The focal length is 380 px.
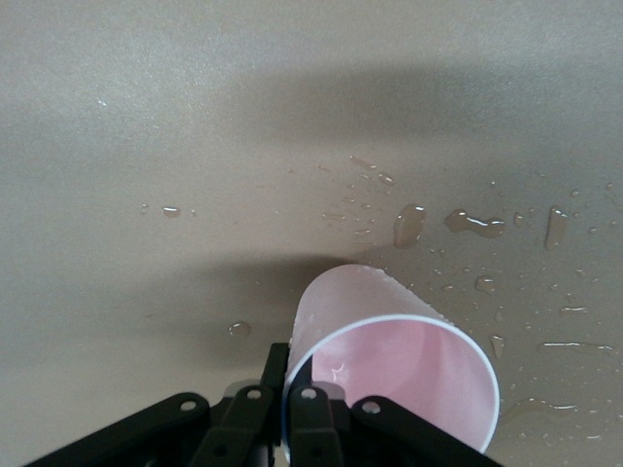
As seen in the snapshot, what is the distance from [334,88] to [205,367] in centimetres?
18.0

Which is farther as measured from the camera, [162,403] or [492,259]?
[492,259]

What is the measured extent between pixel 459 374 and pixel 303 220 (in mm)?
105

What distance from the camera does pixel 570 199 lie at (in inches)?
8.14

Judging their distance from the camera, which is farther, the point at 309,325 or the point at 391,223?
the point at 391,223

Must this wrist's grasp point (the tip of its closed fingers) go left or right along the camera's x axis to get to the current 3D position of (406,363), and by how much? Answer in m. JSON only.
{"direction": "right", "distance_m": 0.059}

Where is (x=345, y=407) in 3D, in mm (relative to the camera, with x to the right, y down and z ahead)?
(10, 53, 118)

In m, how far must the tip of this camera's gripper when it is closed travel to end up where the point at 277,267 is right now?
0.07

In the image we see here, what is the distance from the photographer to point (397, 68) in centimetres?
17.9

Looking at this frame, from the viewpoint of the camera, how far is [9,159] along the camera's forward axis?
0.18m

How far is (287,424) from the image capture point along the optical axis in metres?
0.13

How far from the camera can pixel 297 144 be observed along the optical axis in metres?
0.19

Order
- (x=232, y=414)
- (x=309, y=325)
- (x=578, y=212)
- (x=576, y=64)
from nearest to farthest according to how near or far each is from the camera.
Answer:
(x=232, y=414)
(x=309, y=325)
(x=576, y=64)
(x=578, y=212)

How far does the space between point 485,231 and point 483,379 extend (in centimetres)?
9.4

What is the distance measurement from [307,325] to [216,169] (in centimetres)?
9.2

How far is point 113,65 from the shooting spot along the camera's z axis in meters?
0.17

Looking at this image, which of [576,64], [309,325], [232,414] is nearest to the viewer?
[232,414]

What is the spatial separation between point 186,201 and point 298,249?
0.212 ft

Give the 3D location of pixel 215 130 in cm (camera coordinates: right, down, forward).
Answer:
(-4.9, -5.2, 18.5)

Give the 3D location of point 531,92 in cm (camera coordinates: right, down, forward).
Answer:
(10.7, -7.2, 18.5)

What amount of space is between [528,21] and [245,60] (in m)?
0.13

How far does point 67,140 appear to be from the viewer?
0.18 m

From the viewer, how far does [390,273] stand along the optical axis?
0.22m

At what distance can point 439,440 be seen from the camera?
9.6 cm

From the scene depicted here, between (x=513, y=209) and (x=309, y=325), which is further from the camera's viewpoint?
(x=513, y=209)

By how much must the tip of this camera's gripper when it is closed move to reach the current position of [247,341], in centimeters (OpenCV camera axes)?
(-3.0, 0.1, 6.5)

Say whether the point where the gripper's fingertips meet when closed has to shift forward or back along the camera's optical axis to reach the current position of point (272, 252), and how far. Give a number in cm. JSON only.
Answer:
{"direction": "forward", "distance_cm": 4.5}
